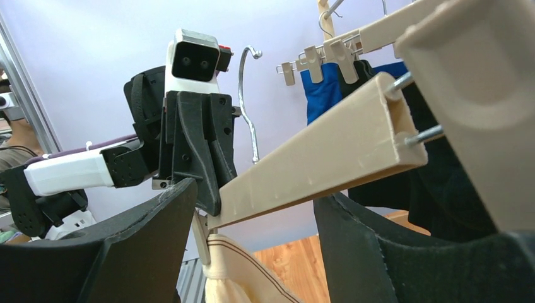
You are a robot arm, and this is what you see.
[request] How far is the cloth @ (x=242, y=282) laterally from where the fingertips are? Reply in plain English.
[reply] In the left-right direction, the cloth @ (x=242, y=282) is displaced from the claw by 1.3 cm left.
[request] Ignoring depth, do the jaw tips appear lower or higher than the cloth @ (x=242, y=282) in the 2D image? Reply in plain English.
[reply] The jaw tips are higher in the 2D image.
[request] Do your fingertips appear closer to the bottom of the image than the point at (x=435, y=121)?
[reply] Yes.
